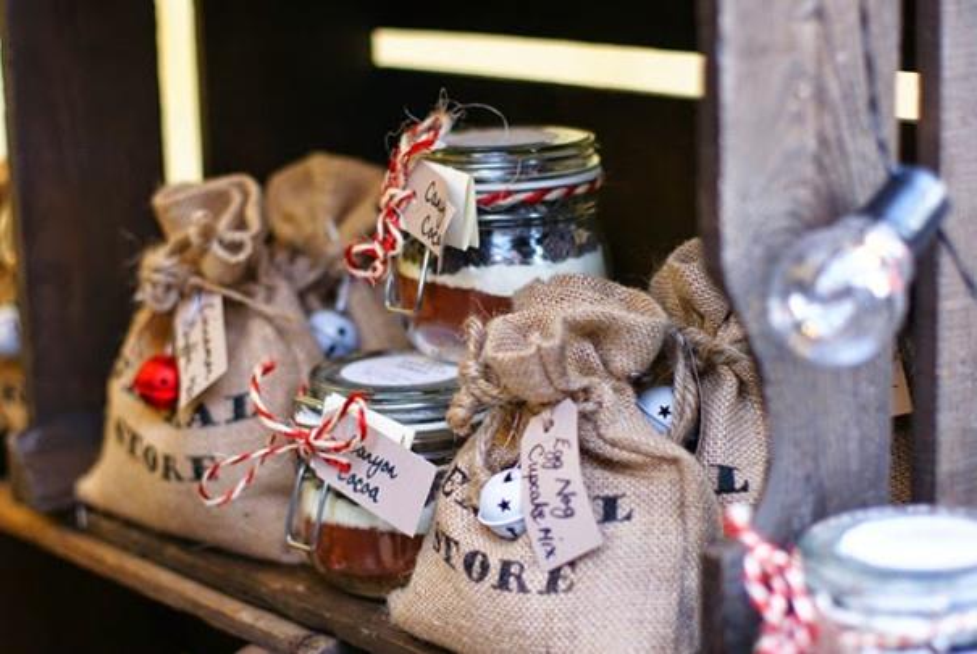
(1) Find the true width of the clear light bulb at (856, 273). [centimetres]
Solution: 5.0 centimetres
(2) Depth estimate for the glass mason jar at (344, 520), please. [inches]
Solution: 54.4 inches
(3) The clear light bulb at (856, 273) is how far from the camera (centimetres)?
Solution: 109.5 centimetres
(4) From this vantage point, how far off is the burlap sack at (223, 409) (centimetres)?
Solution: 149.5 centimetres
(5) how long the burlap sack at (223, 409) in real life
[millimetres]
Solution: 196 millimetres
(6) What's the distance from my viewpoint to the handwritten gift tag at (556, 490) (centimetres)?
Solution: 125.9 centimetres
